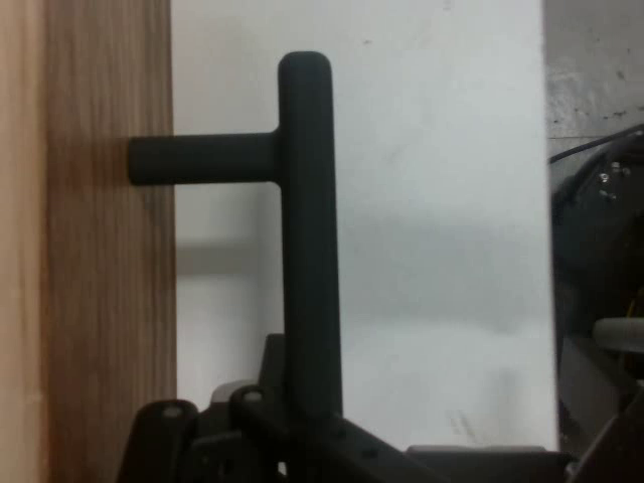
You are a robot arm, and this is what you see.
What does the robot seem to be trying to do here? Grasp the handle, perhaps to pull it
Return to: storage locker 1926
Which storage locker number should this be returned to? It should be returned to storage locker 1926.
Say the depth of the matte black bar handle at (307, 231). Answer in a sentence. I'd estimate 13.1 cm.
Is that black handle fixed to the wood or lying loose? Fixed to the wood
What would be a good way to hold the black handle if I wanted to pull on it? Firmly, around the long bar
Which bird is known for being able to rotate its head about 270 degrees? The owl is known for turning its head that far.
